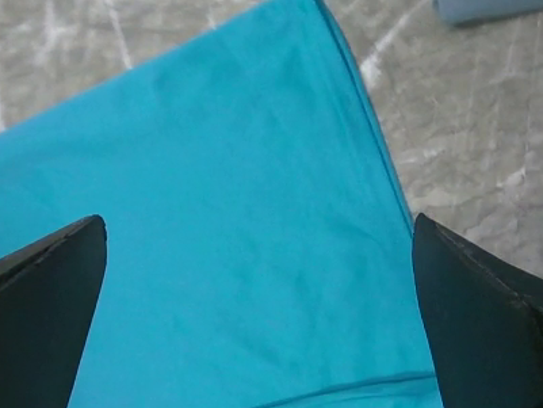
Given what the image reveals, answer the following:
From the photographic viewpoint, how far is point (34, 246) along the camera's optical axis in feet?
0.39

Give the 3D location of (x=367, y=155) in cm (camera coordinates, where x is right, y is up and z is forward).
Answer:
(5.7, 2.9, 31.6)

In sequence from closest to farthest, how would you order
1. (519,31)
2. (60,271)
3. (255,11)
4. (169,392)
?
(60,271) < (519,31) < (255,11) < (169,392)

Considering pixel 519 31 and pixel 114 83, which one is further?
pixel 114 83

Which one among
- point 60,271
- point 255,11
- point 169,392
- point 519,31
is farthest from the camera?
point 169,392

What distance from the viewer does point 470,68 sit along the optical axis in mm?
301

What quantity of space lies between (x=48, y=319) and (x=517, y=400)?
9.1 centimetres

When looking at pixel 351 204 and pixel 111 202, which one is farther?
pixel 111 202

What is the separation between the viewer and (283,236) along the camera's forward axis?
0.33 meters

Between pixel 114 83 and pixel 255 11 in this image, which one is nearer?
pixel 255 11

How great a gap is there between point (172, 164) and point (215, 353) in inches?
4.84

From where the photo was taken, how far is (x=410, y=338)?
315mm

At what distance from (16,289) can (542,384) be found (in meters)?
0.09

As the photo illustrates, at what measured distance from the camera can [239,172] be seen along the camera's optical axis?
1.102 ft

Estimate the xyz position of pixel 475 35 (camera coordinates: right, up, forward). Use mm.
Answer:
(118, 97, 299)

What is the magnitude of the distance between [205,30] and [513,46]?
18.8cm

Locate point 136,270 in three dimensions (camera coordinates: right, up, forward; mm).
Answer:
(-89, -43, 355)

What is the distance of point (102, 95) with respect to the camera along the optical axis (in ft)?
1.17

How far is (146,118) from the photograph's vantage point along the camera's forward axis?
0.35 meters

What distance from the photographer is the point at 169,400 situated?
0.35m

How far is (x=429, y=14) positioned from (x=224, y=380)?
257mm

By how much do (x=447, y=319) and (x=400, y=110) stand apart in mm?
213

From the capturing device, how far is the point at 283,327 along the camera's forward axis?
33.3cm
